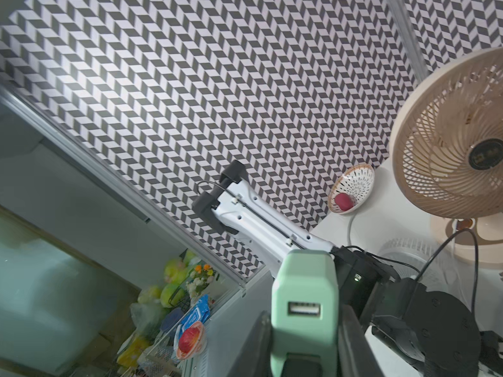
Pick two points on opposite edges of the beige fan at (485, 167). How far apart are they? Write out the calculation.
Actual size ≈ 31.8 cm
Opposite edges: (485, 50), (485, 265)
Apparent size = 265 - 50 = 215 px
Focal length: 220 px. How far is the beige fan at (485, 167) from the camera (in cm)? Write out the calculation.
Distance from the camera = focal length · actual size / apparent size = 220 · 31.8 / 215 = 32.5 cm
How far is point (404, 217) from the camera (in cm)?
53.9
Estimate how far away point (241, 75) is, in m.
0.595
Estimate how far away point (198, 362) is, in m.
0.644
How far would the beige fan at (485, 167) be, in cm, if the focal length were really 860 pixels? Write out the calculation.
Distance from the camera = focal length · actual size / apparent size = 860 · 31.8 / 215 = 127.2 cm
